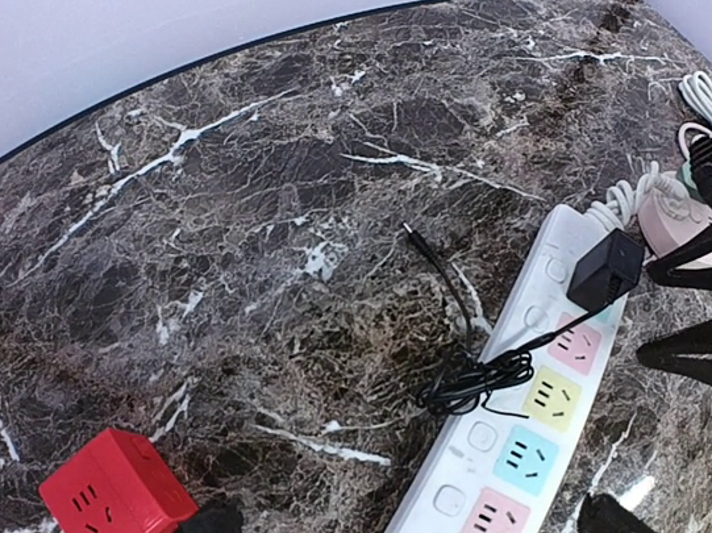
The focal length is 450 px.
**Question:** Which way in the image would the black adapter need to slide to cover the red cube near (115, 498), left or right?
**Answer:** left

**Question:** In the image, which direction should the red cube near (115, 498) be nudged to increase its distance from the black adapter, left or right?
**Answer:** left

